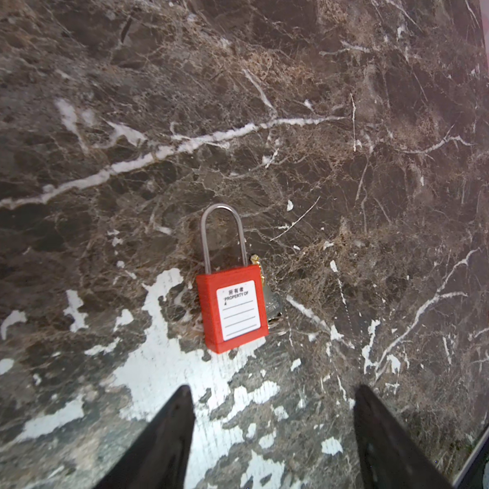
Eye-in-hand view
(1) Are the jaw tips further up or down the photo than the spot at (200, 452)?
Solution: The jaw tips are further up in the photo.
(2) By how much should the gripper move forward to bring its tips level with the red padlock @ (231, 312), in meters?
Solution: Along the gripper's pointing direction, the red padlock @ (231, 312) lies ahead of the fingertips by 0.074 meters.
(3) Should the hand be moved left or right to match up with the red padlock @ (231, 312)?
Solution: The lateral correction needed for the red padlock @ (231, 312) is to the left.
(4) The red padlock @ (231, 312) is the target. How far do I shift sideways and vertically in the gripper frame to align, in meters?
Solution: To line the gripper up with the red padlock @ (231, 312) in its own frame, it should move 0.023 meters to the left and 0.024 meters down.
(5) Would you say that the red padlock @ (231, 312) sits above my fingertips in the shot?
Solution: Yes.
